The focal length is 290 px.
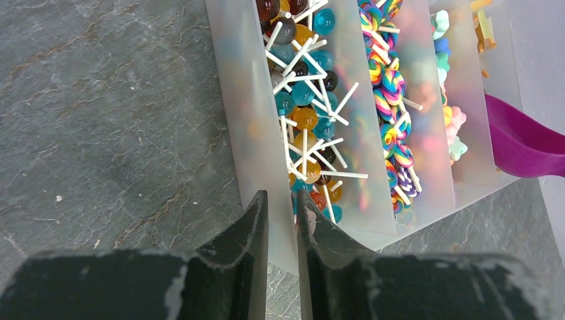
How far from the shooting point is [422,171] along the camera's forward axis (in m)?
0.229

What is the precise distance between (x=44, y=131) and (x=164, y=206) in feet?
0.210

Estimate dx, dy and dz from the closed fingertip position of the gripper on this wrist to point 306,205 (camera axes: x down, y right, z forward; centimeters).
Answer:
(-0.1, 1.0, -3.4)

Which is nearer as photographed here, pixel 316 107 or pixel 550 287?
pixel 316 107

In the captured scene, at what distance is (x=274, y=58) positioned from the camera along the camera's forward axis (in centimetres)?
15.2

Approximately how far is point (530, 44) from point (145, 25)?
51.3cm

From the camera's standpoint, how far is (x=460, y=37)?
10.08 inches

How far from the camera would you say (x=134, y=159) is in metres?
0.150

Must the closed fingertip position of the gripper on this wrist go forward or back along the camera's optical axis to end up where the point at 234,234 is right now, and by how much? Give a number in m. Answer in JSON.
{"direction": "back", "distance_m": 0.061}

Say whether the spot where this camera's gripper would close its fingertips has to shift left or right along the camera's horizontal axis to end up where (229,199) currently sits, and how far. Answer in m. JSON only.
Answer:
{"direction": "left", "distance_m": 0.033}

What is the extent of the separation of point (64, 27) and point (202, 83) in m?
0.069

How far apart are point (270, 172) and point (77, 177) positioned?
93 millimetres

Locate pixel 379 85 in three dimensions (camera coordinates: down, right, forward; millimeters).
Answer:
(-54, 66, 205)

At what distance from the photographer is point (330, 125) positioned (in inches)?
7.12

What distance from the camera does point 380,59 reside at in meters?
0.209

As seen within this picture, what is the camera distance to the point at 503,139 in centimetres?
24.8

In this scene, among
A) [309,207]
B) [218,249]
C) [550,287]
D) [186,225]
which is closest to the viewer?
[218,249]

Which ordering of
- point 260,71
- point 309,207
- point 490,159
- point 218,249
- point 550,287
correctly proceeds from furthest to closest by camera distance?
point 550,287 → point 490,159 → point 260,71 → point 309,207 → point 218,249

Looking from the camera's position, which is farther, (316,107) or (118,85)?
(316,107)

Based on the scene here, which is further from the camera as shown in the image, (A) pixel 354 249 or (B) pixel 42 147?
(B) pixel 42 147

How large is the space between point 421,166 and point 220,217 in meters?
0.160

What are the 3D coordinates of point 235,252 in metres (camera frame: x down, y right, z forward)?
(0.023, -0.013, 0.074)

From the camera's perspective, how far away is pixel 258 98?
144mm

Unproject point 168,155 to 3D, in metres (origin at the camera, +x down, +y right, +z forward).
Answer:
(-0.003, -0.066, 0.159)

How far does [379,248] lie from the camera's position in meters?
0.169

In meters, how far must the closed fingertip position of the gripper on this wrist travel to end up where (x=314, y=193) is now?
0.044

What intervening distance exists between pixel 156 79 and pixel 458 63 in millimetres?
254
